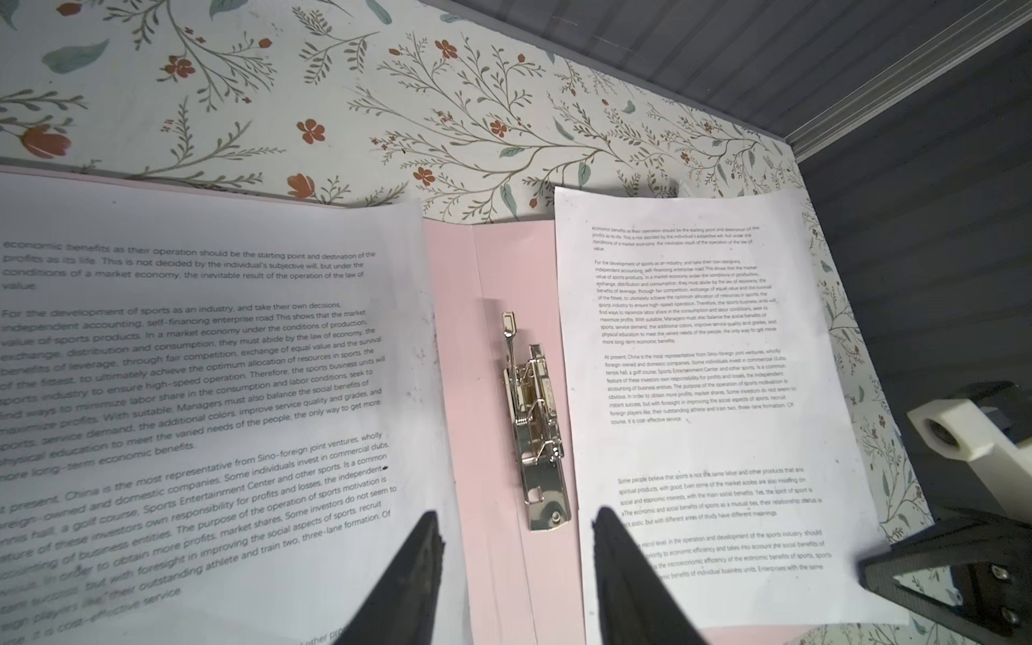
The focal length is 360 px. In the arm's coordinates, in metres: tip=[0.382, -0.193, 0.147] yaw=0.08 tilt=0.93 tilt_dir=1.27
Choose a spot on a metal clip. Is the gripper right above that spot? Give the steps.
Metal clip: at (528, 384)
Where the gripper would land: (412, 504)
Error right in the image ≈ 0.071 m
Error up in the image ≈ 0.067 m
Image right, in the arm's axes = (cos(yaw), sin(yaw)) = (cos(0.08), sin(0.08)) = (0.997, 0.080)
Image up, in the arm's axes = (-sin(yaw), cos(yaw)) = (-0.080, 0.997)
Move = error right × image right + error up × image up = 0.071 × (0.997, 0.080) + 0.067 × (-0.080, 0.997) = (0.065, 0.072) m
Goal = tip + move = (0.382, -0.193) + (0.065, 0.072) = (0.447, -0.121) m
Distance to move = √(0.065² + 0.072²) = 0.097 m
Lined up (within 0.02 m)? 0.097 ≥ 0.02, so no
